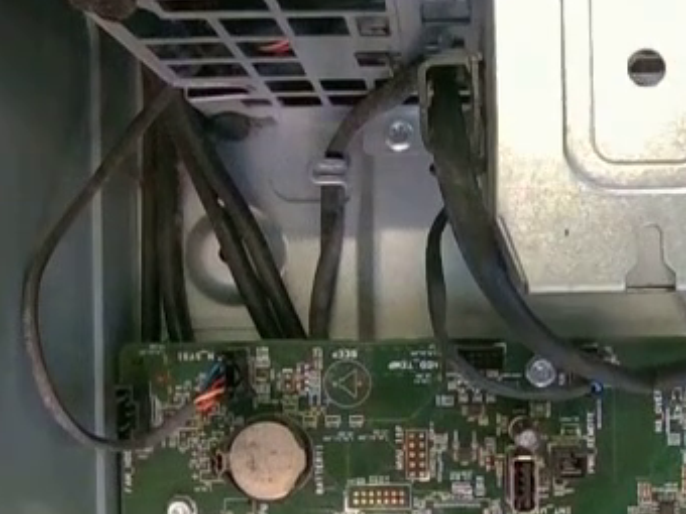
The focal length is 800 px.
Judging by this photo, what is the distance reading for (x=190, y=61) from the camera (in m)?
0.185

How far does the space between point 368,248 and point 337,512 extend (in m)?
0.072

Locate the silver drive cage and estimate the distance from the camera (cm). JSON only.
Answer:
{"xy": [642, 73], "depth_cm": 12.6}

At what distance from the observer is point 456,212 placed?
0.139 meters

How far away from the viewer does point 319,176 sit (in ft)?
0.736

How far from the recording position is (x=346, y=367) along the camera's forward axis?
0.209 metres

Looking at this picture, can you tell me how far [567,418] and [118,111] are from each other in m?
0.142

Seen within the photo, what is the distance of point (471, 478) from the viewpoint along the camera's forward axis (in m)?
0.203

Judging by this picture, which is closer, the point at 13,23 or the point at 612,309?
the point at 13,23

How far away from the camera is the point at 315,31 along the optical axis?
0.165 metres

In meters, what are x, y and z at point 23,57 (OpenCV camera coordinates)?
(-0.067, -0.042, 0.182)

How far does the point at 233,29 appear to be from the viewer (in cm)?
16.5

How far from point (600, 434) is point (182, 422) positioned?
0.105m

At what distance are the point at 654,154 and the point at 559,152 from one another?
0.015m

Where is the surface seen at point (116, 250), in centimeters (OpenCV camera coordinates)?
(-6.0, -0.1, 22.2)

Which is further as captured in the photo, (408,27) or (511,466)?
(511,466)

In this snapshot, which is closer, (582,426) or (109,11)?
(109,11)

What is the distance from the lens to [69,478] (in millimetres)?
194
